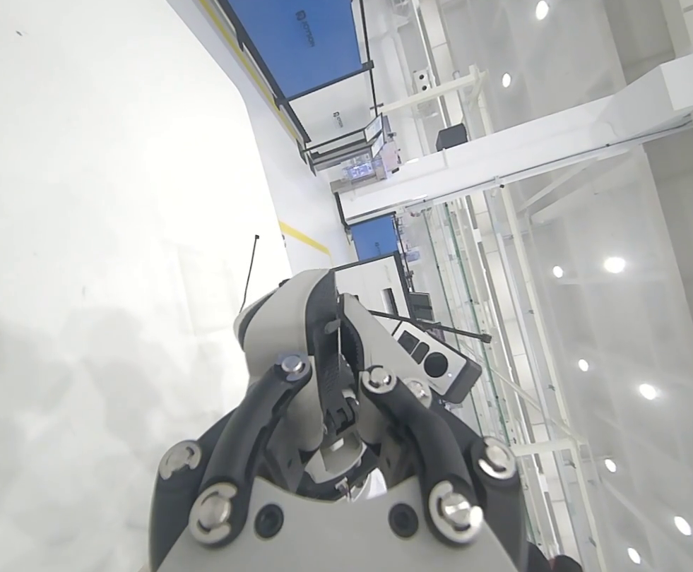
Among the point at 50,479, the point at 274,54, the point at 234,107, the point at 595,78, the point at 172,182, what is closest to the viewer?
the point at 50,479

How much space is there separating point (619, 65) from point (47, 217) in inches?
161.24

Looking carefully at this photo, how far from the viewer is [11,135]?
0.609 feet

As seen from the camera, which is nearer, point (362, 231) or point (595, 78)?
point (595, 78)

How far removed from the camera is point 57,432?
16.7cm

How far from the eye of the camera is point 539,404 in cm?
464.6

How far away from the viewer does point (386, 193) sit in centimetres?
393.7

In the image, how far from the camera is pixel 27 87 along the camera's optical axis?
0.203 metres

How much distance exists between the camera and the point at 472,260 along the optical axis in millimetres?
4925

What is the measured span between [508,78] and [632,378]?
150.80 inches

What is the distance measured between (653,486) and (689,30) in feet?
13.935

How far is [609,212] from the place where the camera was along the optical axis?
130.79 inches

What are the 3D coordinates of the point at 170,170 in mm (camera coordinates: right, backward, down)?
(-185, -332, -121)

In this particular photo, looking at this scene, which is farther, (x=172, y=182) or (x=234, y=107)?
(x=234, y=107)

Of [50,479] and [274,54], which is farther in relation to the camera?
[274,54]

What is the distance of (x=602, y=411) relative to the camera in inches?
154.01

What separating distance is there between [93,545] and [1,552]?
0.049 metres

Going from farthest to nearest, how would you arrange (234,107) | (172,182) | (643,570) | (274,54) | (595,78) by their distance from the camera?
(643,570) → (595,78) → (274,54) → (234,107) → (172,182)

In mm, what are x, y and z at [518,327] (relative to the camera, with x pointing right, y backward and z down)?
(2603, -4869, 630)

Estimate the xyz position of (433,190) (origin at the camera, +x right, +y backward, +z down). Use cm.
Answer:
(102.8, -380.8, -112.6)

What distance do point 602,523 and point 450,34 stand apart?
720.5cm

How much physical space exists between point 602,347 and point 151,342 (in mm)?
4701

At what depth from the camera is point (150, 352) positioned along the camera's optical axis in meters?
0.244
